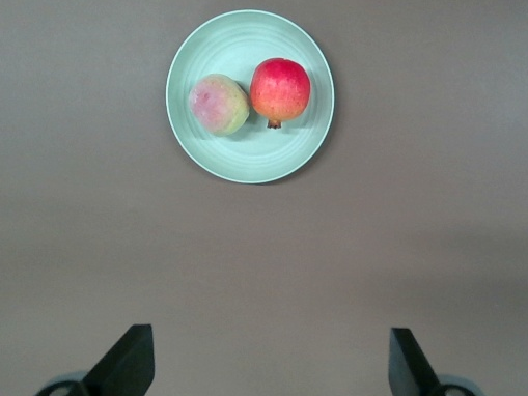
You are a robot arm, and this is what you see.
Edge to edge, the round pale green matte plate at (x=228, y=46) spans 22.5 centimeters.
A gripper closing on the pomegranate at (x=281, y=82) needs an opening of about 7.6 centimeters.
